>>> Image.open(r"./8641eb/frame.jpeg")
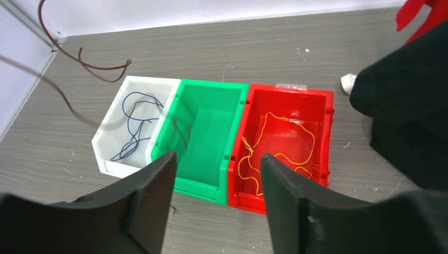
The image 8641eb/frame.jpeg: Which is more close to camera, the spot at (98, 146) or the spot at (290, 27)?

spot at (98, 146)

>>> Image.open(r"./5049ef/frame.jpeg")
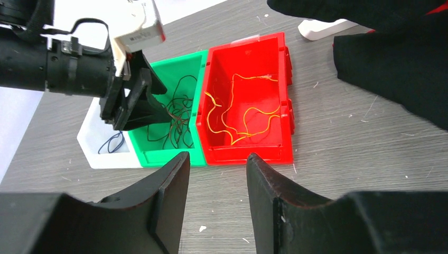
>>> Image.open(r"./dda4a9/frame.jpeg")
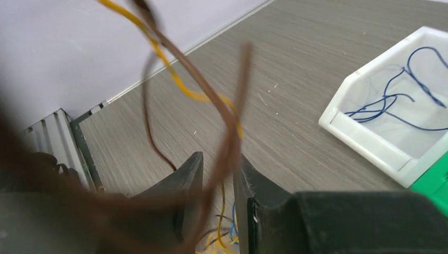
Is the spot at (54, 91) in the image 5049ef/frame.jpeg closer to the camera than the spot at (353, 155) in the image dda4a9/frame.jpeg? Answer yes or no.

yes

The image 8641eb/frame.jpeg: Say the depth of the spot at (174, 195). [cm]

38.7

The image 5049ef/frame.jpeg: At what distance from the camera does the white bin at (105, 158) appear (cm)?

40.6

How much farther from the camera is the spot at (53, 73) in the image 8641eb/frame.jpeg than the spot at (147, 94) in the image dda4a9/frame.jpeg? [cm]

14.9

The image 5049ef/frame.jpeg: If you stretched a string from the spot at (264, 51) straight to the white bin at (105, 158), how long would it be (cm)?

32.7

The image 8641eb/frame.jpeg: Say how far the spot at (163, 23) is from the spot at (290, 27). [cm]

33.6

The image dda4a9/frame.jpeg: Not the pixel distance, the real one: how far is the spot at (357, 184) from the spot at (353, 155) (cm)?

4.1

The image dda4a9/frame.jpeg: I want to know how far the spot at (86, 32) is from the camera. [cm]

48.5

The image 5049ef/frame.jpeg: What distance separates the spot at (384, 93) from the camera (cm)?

29.9

